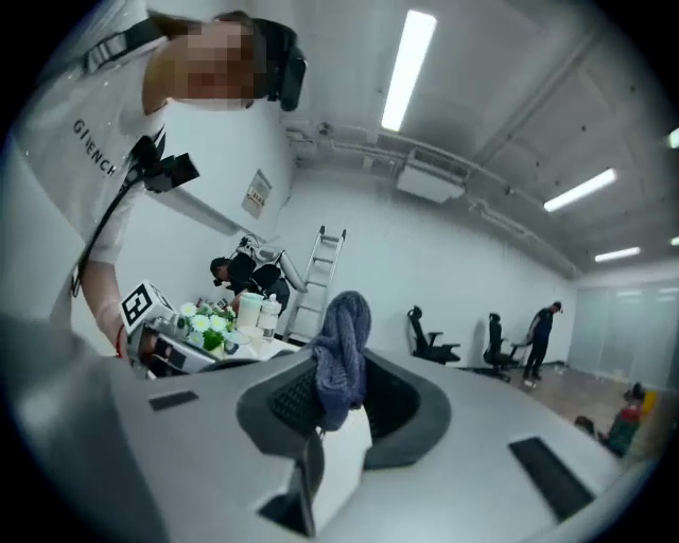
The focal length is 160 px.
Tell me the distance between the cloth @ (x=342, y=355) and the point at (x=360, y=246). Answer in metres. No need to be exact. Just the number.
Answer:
2.5
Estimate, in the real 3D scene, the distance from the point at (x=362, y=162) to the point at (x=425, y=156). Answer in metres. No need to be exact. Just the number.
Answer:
1.1
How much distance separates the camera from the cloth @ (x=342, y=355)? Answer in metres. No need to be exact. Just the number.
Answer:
0.1
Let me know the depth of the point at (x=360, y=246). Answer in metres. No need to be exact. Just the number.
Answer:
2.5
